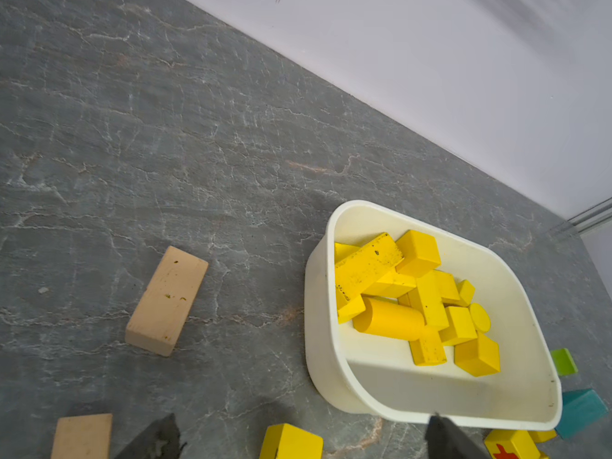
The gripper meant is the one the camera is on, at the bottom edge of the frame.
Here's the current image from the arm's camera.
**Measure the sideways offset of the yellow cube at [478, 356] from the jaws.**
Right: 180 mm

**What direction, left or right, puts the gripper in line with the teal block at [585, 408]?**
Right

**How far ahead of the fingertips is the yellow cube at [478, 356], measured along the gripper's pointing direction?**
168 mm

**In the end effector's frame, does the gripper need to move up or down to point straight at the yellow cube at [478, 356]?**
Down

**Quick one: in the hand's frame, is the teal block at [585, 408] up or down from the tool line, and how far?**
Down: 210 mm

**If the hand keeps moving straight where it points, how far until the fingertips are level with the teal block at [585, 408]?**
180 mm

